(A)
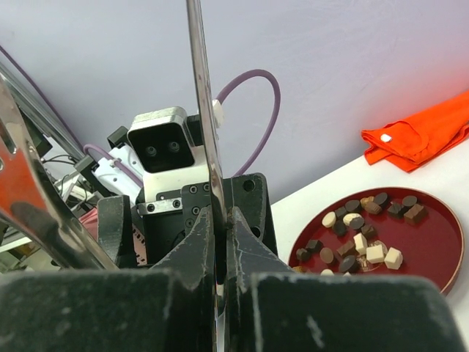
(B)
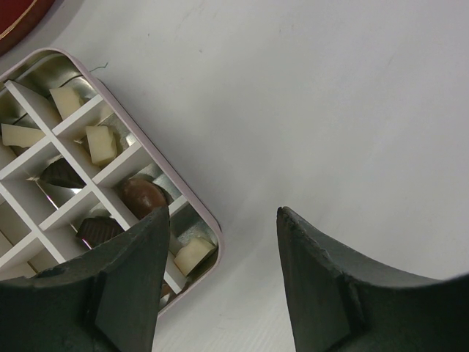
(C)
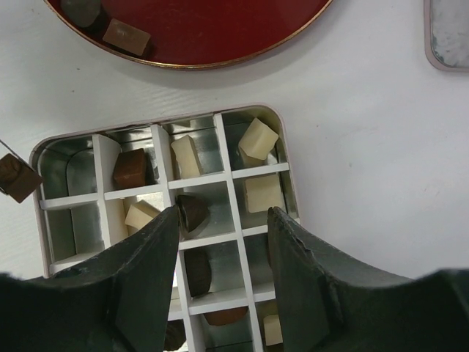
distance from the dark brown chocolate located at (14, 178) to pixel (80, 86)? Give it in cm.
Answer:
approx. 12.1 centimetres
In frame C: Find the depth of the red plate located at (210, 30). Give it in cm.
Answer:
approx. 28.0 centimetres
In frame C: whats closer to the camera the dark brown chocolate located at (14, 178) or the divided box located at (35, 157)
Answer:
the dark brown chocolate
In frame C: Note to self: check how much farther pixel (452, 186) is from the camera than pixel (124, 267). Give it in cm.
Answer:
approx. 20.4 centimetres
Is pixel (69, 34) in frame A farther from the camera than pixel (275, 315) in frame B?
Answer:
yes
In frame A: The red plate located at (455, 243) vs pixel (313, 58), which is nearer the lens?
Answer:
the red plate located at (455, 243)
